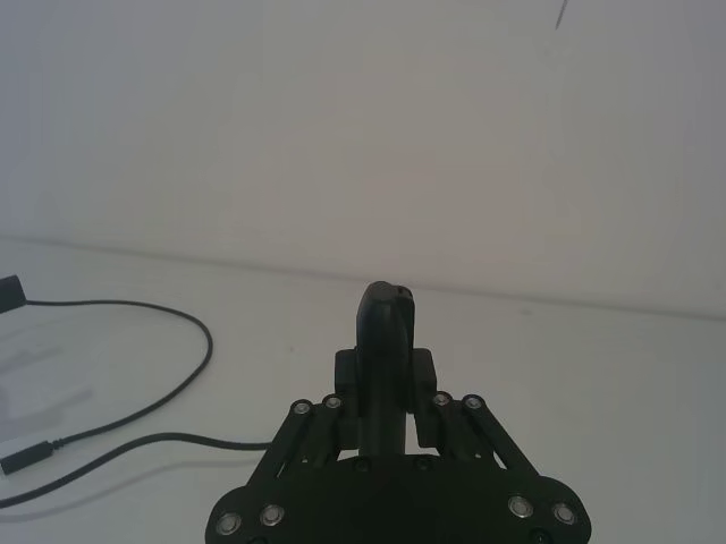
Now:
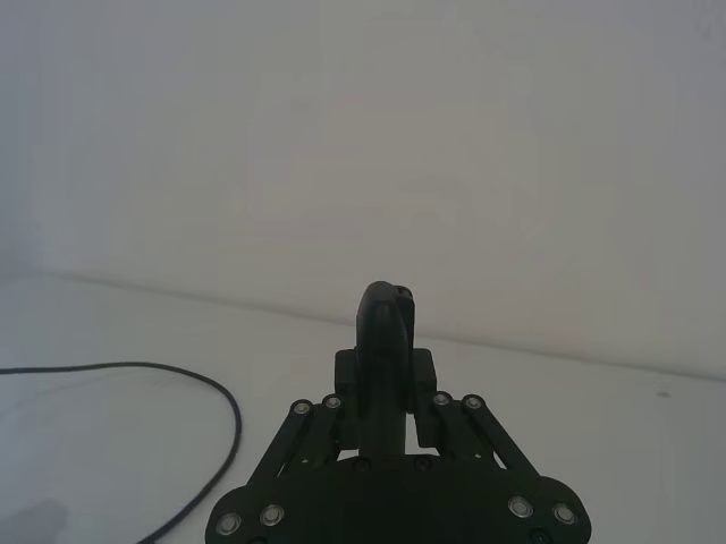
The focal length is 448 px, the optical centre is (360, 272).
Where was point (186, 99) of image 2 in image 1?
[164, 73]
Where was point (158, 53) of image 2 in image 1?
[140, 33]
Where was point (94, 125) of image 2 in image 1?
[74, 89]
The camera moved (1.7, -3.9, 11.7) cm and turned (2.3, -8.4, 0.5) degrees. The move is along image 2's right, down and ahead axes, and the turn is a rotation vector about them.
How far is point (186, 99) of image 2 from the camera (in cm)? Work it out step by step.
In image 1: (164, 73)
Lens distortion: small
With the camera's turn undone = (164, 73) rotated by (-2.3, 8.4, -0.5) degrees = (239, 105)
Shift in x = 239 - 186 = 53 px
Pixels from centre = 239 - 360 = -121 px
Depth = (focal length * move right - pixels from centre * move ahead) / shift = (448 * 1.7 - (-121) * 11.7) / 53 = (761.6 - (-1415.7)) / 53 = 2177.3 / 53 = 41.1 cm
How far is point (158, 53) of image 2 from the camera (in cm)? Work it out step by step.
In image 1: (140, 33)
Lens distortion: small
With the camera's turn undone = (140, 33) rotated by (-2.3, 8.4, -0.5) degrees = (218, 70)
Shift in x = 218 - 158 = 60 px
Pixels from centre = 218 - 360 = -142 px
Depth = (focal length * move right - pixels from centre * move ahead) / shift = (448 * 1.7 - (-142) * 11.7) / 60 = (761.6 - (-1661.4)) / 60 = 2423 / 60 = 40.4 cm
